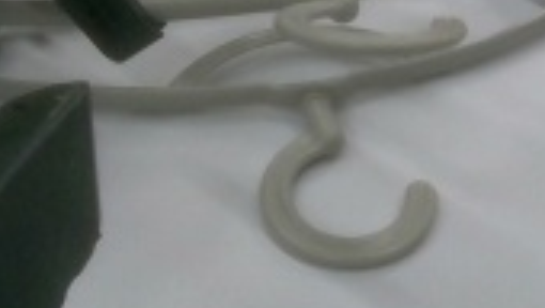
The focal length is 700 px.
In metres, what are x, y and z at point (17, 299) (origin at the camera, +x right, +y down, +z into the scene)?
(-0.026, 0.015, 0.075)

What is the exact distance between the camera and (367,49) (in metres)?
0.321

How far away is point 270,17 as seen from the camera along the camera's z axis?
0.360 meters

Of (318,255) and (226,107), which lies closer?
(318,255)

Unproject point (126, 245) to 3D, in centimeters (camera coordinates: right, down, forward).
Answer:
(-5.1, 3.1, 25.1)

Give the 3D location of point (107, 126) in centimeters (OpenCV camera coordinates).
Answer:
(-7.0, -1.2, 29.8)

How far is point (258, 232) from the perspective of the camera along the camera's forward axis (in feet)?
0.834

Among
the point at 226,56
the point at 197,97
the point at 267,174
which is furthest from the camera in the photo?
the point at 226,56

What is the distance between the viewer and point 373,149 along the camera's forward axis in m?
0.284

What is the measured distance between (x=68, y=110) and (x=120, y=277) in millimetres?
162

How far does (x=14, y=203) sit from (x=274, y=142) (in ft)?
0.711

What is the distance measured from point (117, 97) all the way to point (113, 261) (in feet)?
0.275

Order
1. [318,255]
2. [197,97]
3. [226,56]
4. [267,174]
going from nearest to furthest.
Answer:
[318,255] → [267,174] → [197,97] → [226,56]

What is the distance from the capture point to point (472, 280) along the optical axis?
236 mm

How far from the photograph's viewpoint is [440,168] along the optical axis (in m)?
0.275

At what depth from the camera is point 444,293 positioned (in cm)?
23.3

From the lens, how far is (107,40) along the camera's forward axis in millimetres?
270

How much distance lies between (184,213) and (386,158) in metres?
0.082

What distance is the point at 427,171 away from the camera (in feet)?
0.900

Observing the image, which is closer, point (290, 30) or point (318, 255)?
point (318, 255)

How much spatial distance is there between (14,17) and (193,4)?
0.077 m

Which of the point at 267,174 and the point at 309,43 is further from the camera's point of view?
the point at 309,43
